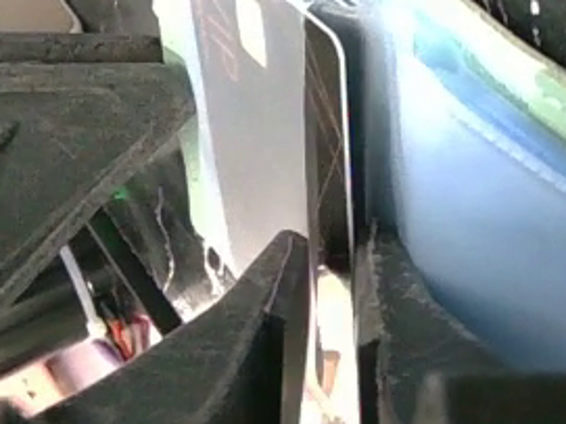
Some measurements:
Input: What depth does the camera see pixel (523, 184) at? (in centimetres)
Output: Looks like 10.5 centimetres.
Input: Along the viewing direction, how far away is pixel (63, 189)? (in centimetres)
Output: 18.9 centimetres from the camera.
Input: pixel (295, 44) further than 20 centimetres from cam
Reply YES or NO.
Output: NO
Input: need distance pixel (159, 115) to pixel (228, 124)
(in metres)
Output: Straight line: 0.019 metres.
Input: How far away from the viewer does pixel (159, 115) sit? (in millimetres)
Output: The depth is 188 millimetres.
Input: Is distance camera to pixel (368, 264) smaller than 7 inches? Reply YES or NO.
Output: YES
